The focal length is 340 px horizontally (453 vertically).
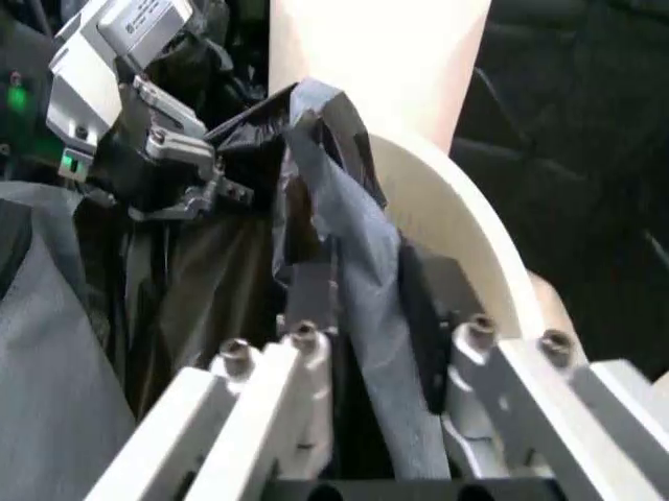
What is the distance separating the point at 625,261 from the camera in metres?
0.345

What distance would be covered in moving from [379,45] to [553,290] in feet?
1.181

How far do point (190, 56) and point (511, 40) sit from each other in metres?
0.527

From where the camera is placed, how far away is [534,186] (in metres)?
0.396

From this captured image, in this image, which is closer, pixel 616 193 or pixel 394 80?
pixel 616 193

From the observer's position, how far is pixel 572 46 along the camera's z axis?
1.052ft

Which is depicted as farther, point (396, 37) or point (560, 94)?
point (396, 37)

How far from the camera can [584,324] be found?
0.391m

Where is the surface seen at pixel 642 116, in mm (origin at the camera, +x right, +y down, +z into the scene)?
(290, -94, 311)

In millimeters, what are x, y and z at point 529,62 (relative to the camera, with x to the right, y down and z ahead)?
(201, -143, 339)

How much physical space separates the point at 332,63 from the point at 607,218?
1.461ft

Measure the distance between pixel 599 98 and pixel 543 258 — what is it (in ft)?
0.509

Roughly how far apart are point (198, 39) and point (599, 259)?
2.152ft

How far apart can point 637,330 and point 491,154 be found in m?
0.195

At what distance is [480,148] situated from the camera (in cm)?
39.9

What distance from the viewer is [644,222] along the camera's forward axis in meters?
0.326

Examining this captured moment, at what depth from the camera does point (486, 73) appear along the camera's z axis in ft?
1.172

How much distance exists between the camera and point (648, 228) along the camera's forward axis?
0.323 metres

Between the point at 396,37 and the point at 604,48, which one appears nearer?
the point at 604,48

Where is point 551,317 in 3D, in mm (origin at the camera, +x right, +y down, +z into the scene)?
(297, 67, 451)

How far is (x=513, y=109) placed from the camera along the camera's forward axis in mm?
365
